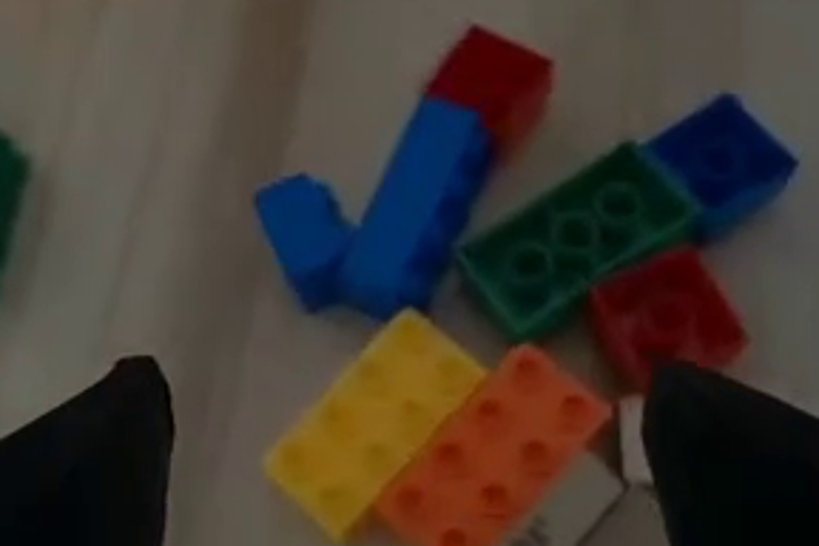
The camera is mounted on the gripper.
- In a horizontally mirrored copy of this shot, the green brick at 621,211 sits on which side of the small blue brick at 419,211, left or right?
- left
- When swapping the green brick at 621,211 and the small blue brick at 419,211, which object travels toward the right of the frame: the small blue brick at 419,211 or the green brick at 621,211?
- the small blue brick
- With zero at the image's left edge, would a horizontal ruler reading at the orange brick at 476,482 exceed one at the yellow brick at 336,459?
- yes
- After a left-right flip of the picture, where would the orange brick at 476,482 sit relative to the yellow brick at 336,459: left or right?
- left
